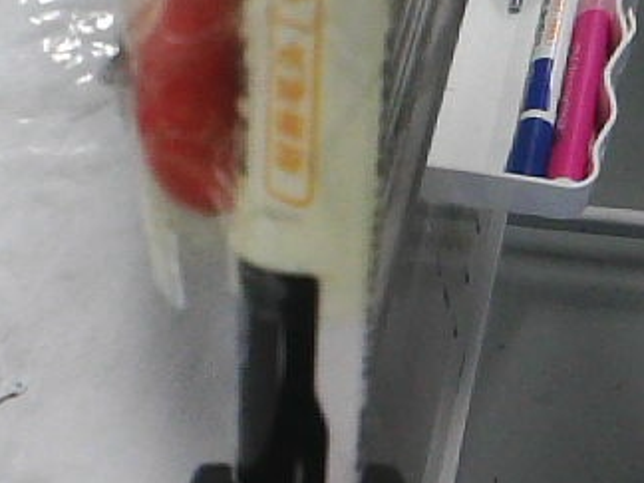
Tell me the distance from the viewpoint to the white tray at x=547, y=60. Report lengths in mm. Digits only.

426

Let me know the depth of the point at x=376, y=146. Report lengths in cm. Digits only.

8.9

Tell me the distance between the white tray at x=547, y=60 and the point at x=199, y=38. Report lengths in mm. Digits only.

353

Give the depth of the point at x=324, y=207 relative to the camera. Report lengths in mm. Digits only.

88

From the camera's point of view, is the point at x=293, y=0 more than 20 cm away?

No

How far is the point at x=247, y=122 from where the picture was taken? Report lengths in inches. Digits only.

3.5

